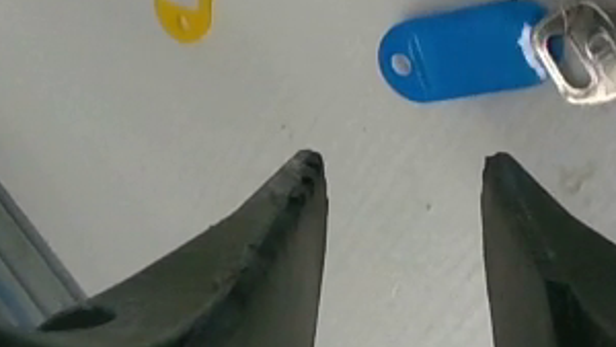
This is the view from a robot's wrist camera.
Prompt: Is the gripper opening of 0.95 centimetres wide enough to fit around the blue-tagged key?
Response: No.

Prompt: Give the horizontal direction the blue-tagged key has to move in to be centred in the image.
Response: left

